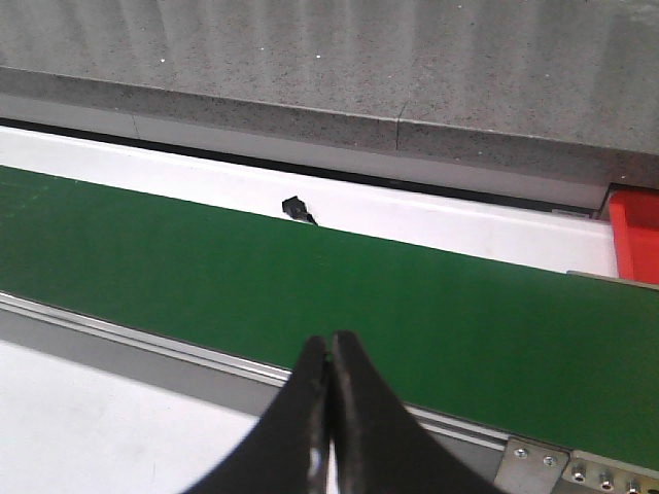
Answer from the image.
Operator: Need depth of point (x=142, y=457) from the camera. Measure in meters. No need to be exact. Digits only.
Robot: 0.36
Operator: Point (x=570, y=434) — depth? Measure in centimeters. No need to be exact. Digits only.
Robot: 29
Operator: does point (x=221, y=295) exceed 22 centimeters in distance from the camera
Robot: yes
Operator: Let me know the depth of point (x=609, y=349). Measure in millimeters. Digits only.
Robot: 339
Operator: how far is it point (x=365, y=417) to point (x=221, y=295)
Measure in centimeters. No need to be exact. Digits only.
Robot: 32
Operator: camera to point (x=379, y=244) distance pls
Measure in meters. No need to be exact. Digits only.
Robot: 0.42
